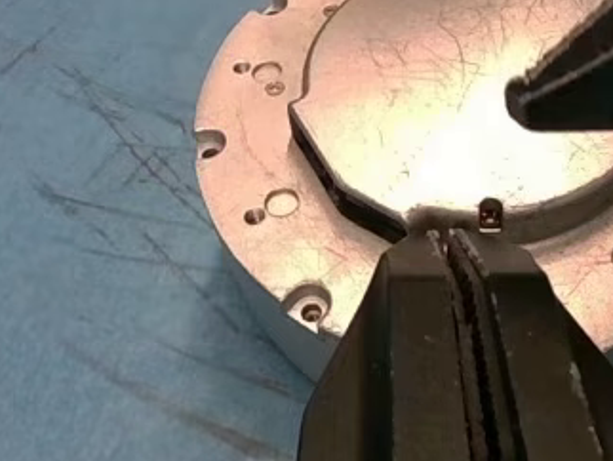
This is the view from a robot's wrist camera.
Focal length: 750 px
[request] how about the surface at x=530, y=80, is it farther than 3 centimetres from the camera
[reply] yes
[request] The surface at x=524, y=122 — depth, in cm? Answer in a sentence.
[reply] The z-distance from the camera to the surface at x=524, y=122 is 7.3 centimetres.
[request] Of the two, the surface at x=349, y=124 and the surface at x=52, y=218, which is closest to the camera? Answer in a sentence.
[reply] Of the surface at x=349, y=124 and the surface at x=52, y=218, nearest the camera position is the surface at x=349, y=124.
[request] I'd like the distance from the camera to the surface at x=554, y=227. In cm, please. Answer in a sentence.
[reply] From the lens, the surface at x=554, y=227 is about 11.1 centimetres away.
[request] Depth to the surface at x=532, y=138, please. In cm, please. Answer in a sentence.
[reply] From where the picture was taken, the surface at x=532, y=138 is about 11.4 centimetres away.
